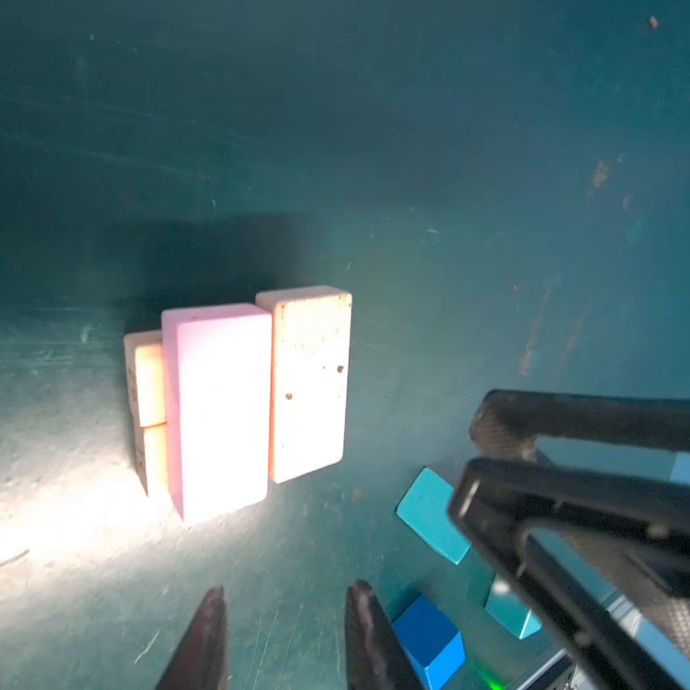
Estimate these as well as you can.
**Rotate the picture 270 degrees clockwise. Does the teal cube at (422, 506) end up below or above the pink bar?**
above

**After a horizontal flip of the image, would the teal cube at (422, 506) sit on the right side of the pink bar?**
no

